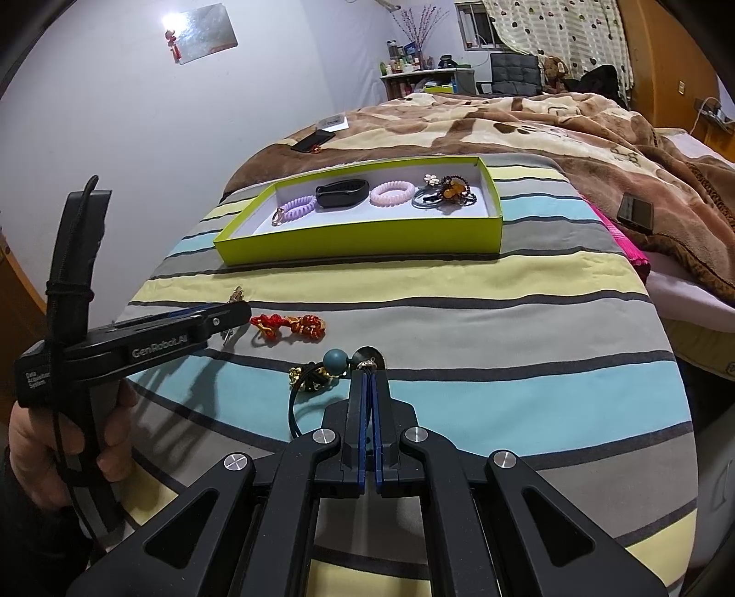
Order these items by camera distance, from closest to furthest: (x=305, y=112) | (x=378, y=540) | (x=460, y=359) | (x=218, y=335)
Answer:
1. (x=378, y=540)
2. (x=460, y=359)
3. (x=218, y=335)
4. (x=305, y=112)

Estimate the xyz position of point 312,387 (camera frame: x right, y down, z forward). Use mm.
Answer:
(-31, 46, 156)

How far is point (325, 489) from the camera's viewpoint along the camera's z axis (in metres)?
0.065

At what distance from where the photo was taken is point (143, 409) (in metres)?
0.169

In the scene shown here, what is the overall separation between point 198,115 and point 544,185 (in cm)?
165.0

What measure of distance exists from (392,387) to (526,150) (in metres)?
0.690

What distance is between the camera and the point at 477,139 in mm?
616

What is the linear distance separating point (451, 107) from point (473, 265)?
1147 mm

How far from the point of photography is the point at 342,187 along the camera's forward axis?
0.335m

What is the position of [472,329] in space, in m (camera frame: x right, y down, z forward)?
(0.064, 0.013, 0.160)

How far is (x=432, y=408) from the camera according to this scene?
0.438 ft

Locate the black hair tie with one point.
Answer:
(317, 381)

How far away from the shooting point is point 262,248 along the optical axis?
0.824 feet

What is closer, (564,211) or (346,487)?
(346,487)

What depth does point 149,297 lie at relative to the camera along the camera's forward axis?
295 mm

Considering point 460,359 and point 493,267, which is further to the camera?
point 493,267

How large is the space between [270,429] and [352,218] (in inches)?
8.63

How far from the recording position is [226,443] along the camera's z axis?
0.460 ft
